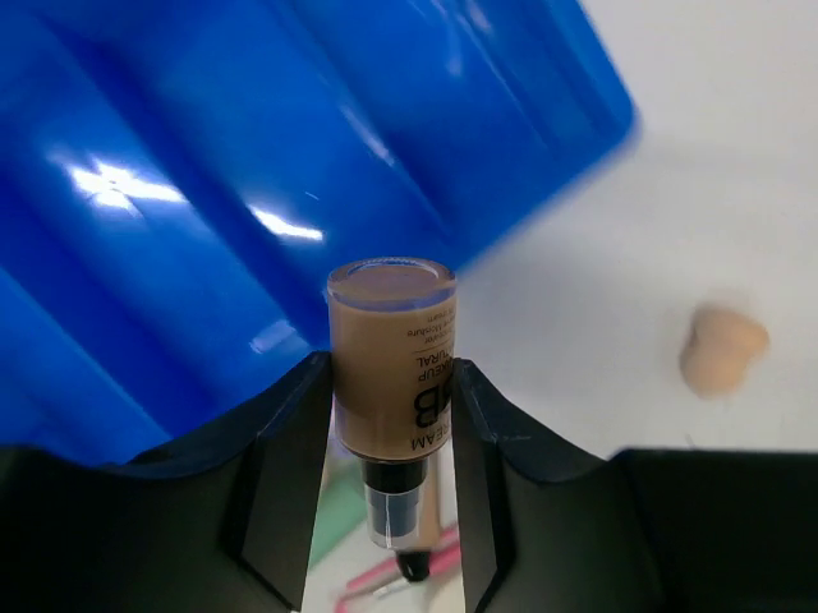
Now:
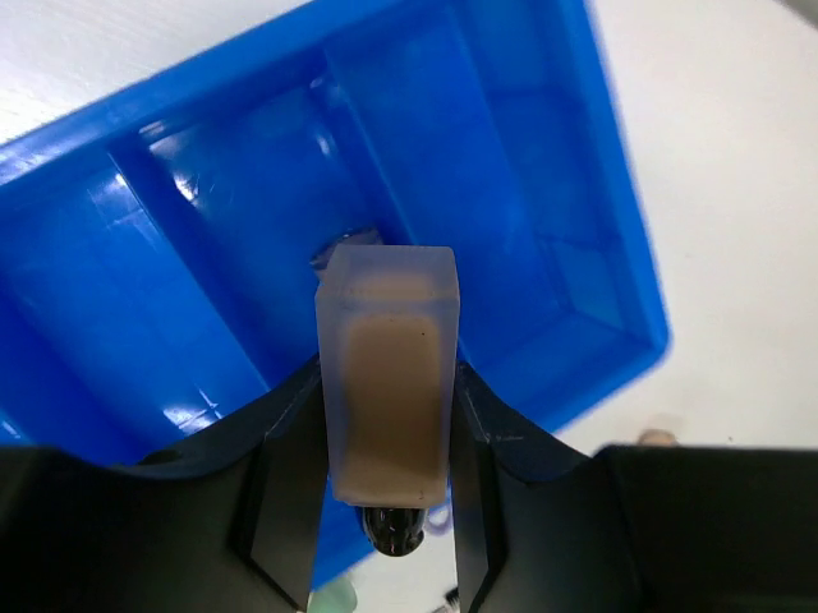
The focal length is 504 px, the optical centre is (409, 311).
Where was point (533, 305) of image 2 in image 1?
[509, 152]
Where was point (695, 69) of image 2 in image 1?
out of view
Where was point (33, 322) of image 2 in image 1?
[42, 218]
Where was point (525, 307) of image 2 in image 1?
[501, 154]
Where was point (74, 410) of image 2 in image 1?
[78, 288]
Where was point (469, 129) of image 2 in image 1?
out of view
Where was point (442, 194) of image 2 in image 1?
[381, 47]
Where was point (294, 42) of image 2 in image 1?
out of view
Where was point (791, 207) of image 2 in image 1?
out of view
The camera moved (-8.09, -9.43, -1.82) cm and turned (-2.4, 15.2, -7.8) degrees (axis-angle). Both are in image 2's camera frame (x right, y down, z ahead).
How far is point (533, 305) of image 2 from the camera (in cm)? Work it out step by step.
Same point in image 1: (509, 152)
Lens distortion: small
Without the rotation = (509, 152) rotated by (2.4, -15.2, 7.8) degrees = (397, 138)
Shift in y = 138 - 305 = -167 px
Pixels from centre = 138 - 311 = -173 px
Depth = (focal length * move down - pixels from centre * move ahead) / shift = (504 * (-9.43) - (-173) * (-1.82)) / (-167) = (-4752.72 - 314.86) / (-167) = -5067.58 / (-167) = 30.3 cm
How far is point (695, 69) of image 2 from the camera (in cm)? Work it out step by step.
Same point in image 1: out of view, so can't triangulate
Estimated depth: about 29.6 cm
